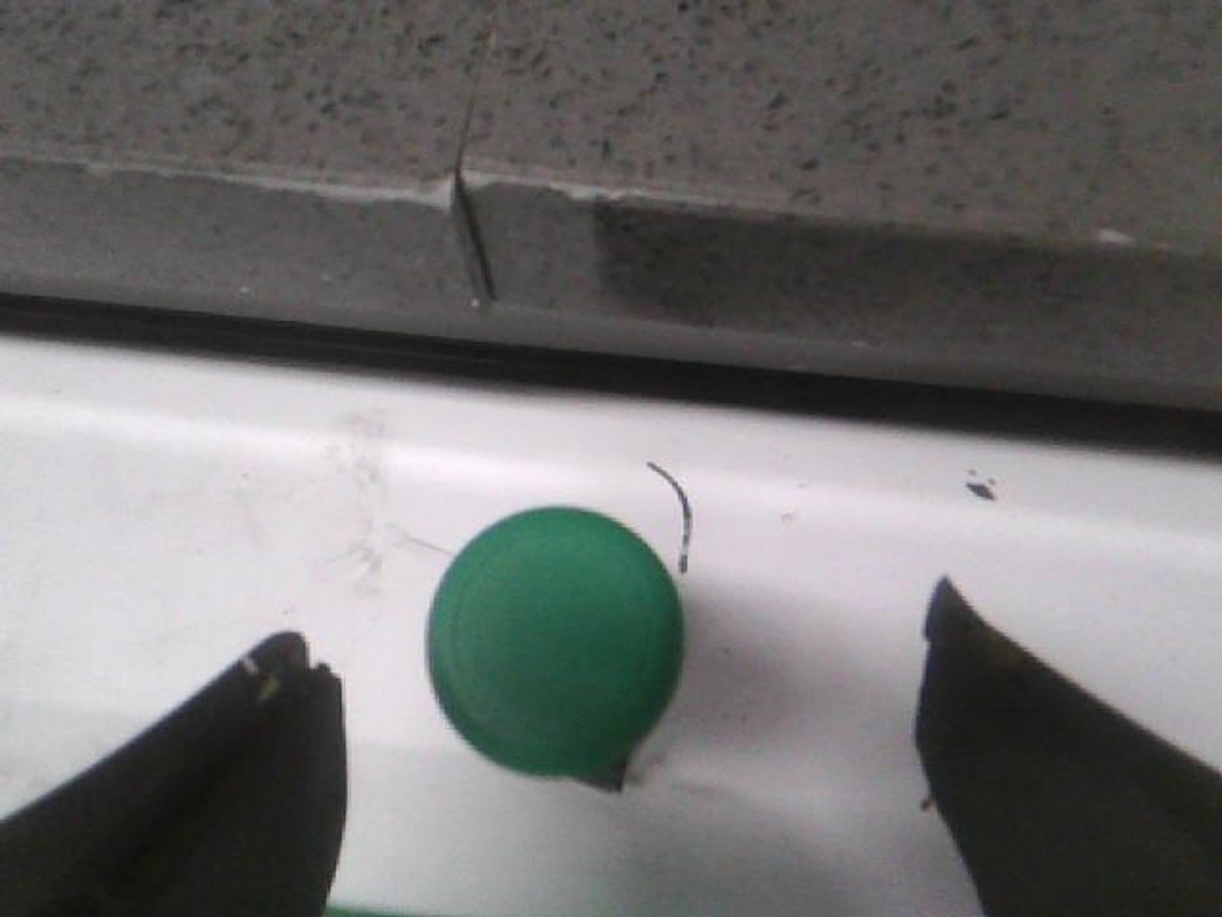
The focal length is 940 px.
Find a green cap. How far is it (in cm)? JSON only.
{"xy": [554, 642], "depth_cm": 13.7}
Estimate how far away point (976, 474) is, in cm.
22.2
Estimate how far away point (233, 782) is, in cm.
8.9
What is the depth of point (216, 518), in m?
0.218
